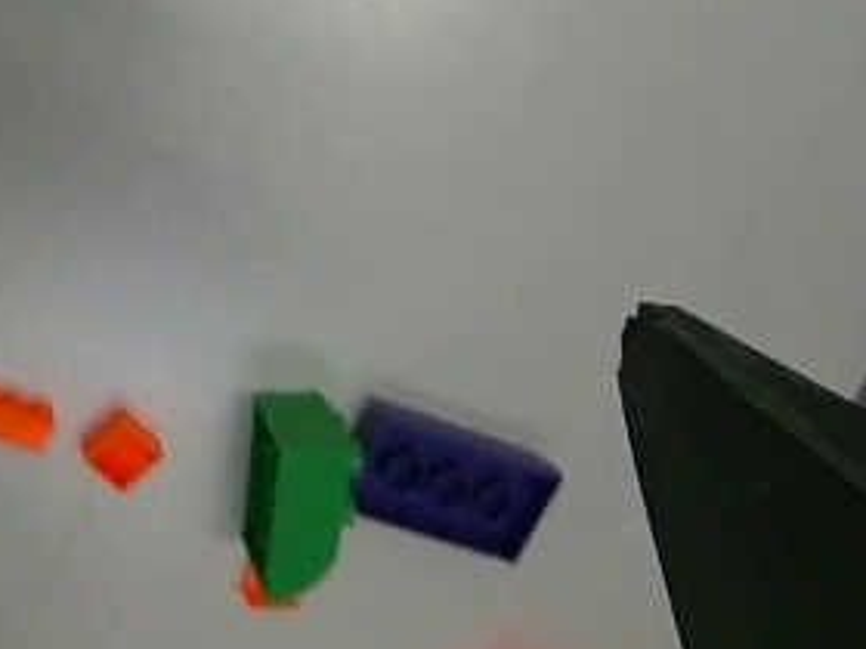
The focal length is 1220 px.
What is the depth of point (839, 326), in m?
0.383
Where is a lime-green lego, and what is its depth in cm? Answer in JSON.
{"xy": [307, 462], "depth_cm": 31.4}
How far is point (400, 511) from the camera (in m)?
0.350
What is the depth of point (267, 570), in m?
0.319
